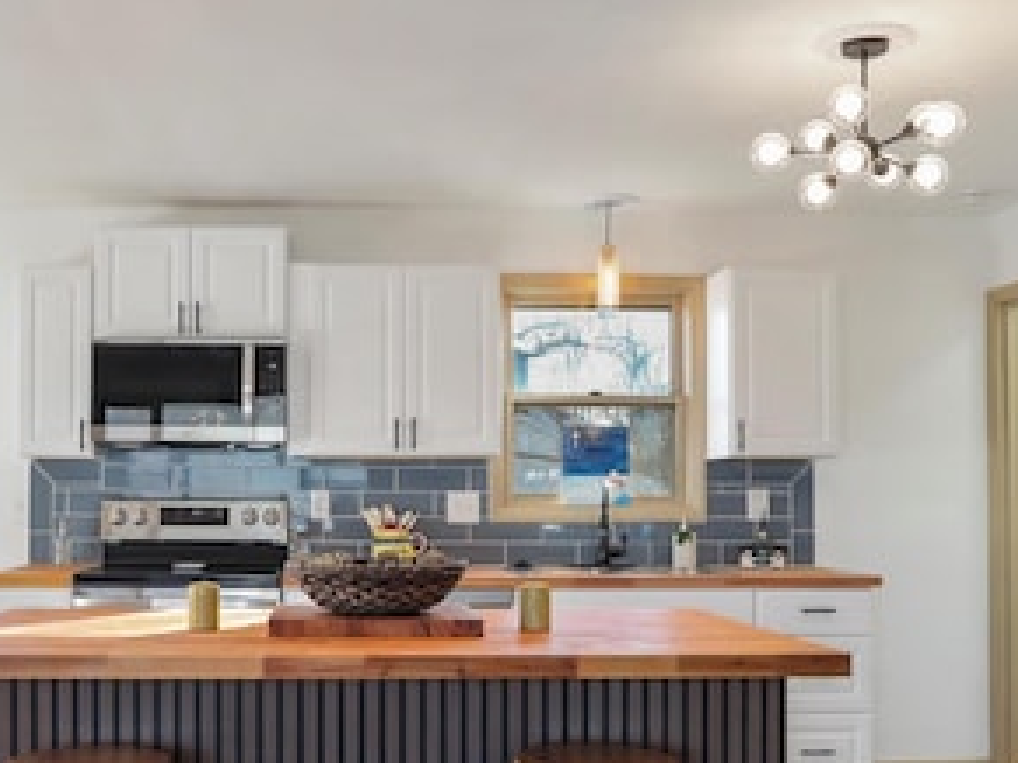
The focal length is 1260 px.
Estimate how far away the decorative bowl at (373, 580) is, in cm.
276.4
